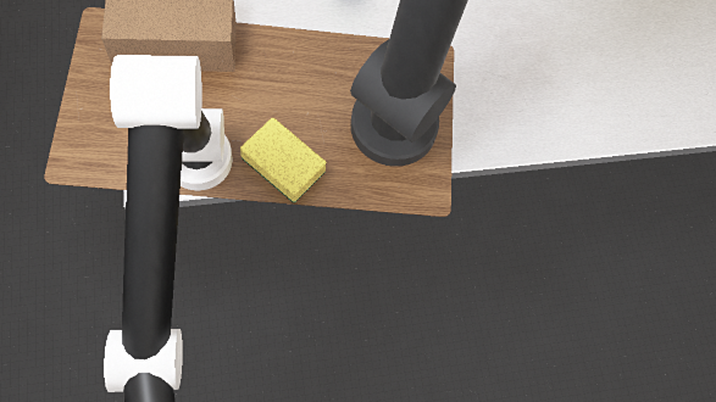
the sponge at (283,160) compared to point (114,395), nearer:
the sponge at (283,160)
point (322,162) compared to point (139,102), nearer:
point (139,102)
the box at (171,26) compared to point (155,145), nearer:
point (155,145)
